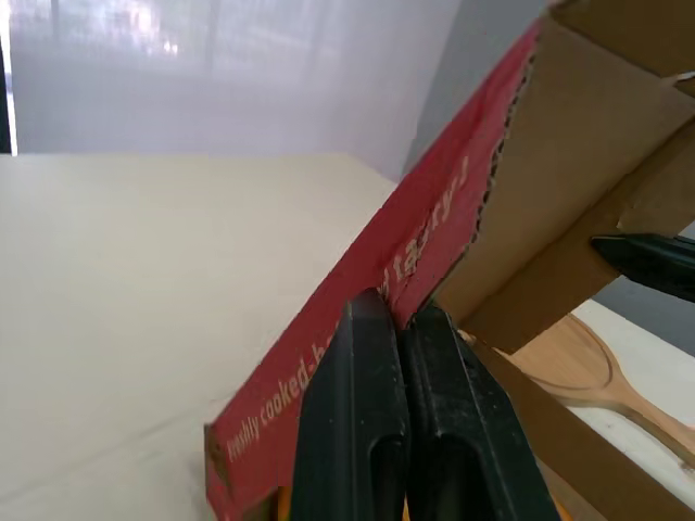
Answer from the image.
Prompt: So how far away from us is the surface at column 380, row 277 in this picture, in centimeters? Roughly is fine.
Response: around 10cm

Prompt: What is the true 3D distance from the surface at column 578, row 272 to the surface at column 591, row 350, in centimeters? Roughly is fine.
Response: around 26cm

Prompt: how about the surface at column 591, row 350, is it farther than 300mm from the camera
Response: yep

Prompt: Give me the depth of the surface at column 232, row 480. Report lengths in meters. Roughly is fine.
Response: around 0.19m

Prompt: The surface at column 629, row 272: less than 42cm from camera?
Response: yep

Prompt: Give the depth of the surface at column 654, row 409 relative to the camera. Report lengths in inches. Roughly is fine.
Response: around 16in

